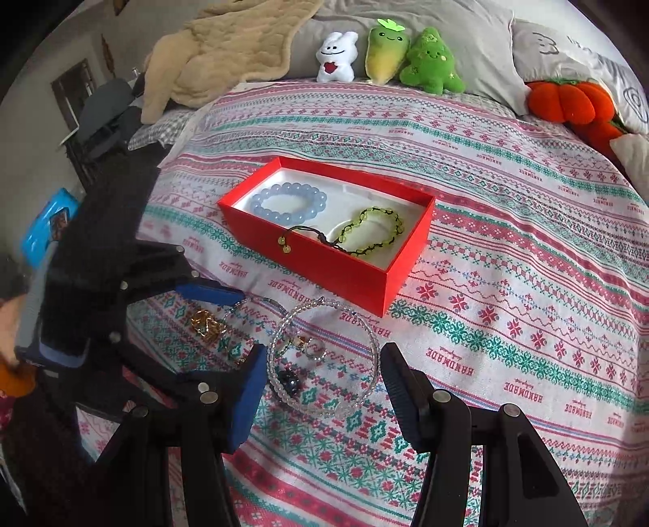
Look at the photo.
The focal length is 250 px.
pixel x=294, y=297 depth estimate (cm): 21.0
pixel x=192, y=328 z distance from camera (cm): 21.0
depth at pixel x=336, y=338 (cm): 18.6
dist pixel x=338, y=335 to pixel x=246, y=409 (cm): 11.6
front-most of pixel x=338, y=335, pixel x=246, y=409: pixel x=246, y=409
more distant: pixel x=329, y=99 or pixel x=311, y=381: pixel x=329, y=99
